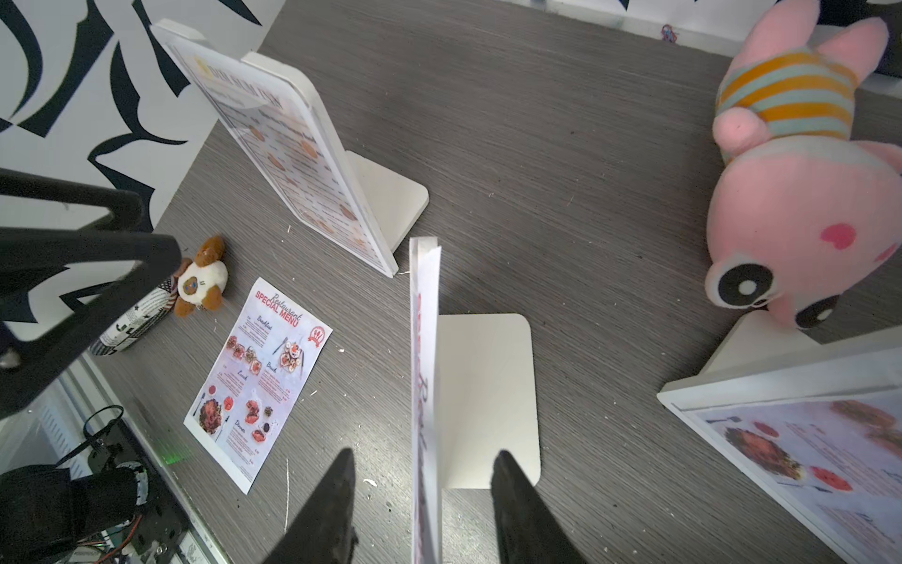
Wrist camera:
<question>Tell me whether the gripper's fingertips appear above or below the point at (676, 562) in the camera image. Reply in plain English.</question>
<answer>In the camera image, the gripper's fingertips are above the point at (676, 562).</answer>
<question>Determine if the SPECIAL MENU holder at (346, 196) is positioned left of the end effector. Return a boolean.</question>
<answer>true</answer>
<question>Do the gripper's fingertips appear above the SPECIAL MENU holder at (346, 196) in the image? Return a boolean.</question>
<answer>False.</answer>
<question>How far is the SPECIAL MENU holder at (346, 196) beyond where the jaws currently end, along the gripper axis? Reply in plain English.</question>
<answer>Projected onto the approach axis, the distance from the fingertips to the SPECIAL MENU holder at (346, 196) comes to 19.6 cm.</answer>
